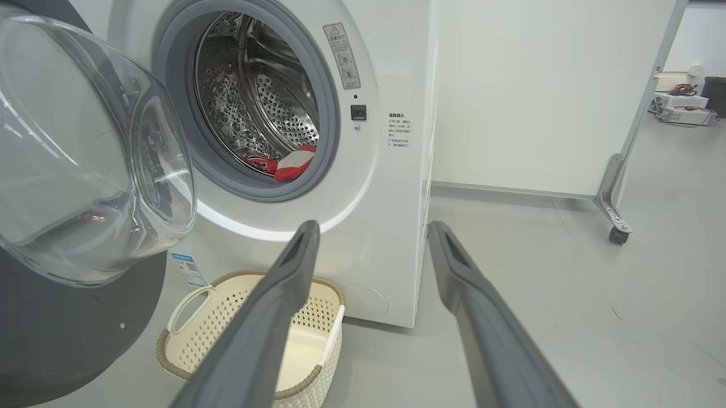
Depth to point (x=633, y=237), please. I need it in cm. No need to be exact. 85 centimeters
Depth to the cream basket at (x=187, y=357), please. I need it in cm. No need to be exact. 48 centimeters
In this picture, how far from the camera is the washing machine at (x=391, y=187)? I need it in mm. 419 millimeters
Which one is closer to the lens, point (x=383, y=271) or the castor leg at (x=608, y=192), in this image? Point (x=383, y=271)
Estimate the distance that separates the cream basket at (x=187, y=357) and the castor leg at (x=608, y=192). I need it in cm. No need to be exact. 126 centimeters
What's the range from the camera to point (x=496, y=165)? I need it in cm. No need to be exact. 97 centimeters
